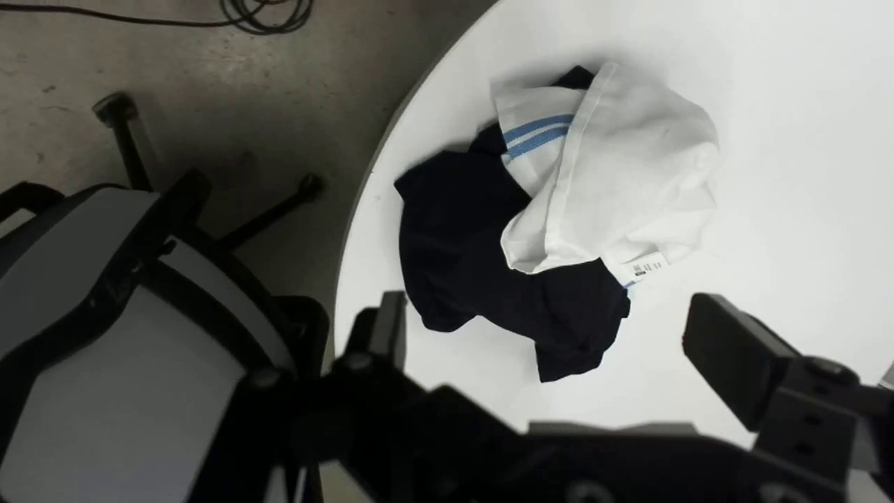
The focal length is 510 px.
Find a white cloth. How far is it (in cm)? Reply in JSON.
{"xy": [619, 208], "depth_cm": 39.8}
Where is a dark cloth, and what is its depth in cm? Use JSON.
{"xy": [563, 306], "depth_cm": 50.1}
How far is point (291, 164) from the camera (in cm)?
112.7
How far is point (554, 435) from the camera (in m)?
0.097
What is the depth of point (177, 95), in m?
1.018
